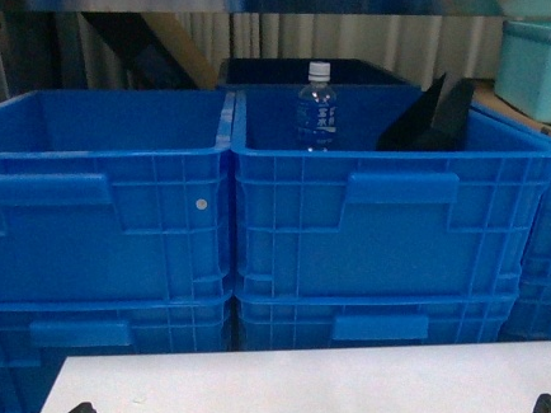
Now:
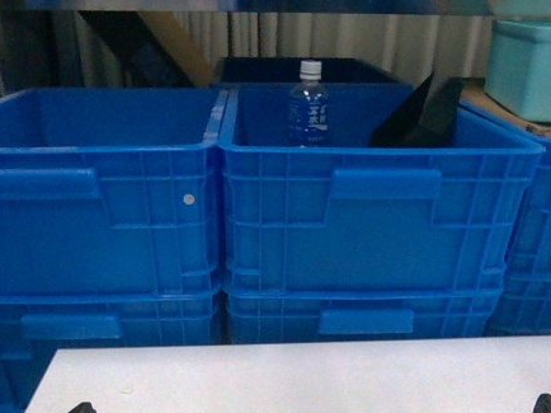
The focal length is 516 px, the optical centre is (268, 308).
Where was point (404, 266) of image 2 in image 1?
[419, 271]
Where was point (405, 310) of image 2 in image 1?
[420, 316]
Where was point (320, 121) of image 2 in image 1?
[329, 123]
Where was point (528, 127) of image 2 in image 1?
[544, 130]
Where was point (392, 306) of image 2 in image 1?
[407, 312]
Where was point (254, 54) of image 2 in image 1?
[256, 55]
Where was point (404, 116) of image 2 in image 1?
[413, 118]
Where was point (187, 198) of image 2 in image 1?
[199, 203]
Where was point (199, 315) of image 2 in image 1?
[211, 322]
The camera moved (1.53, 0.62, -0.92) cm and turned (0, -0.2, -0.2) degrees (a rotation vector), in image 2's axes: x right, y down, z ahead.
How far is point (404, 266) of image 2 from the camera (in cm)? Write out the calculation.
Same point in image 1: (419, 271)
Lens distortion: small
Without the rotation = (419, 271) rotated by (0, 0.2, 0.2) degrees = (421, 271)
Disparity in x = 421 - 404 = 17 px
Pixels from centre = 421 - 268 = 153 px
Depth = (focal length * move right - pixels from centre * move ahead) / disparity = (516 * 1.53 - 153 * (-0.92)) / 17 = (789.48 - (-140.76)) / 17 = 930.24 / 17 = 54.7 cm
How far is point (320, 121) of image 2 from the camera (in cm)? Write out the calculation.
Same point in image 1: (329, 123)
Lens distortion: small
Without the rotation = (329, 123) rotated by (0, 0.2, 0.2) degrees = (331, 123)
Disparity in x = 331 - 320 = 11 px
Pixels from centre = 331 - 268 = 63 px
Depth = (focal length * move right - pixels from centre * move ahead) / disparity = (516 * 1.53 - 63 * (-0.92)) / 11 = (789.48 - (-57.96)) / 11 = 847.44 / 11 = 77.0 cm
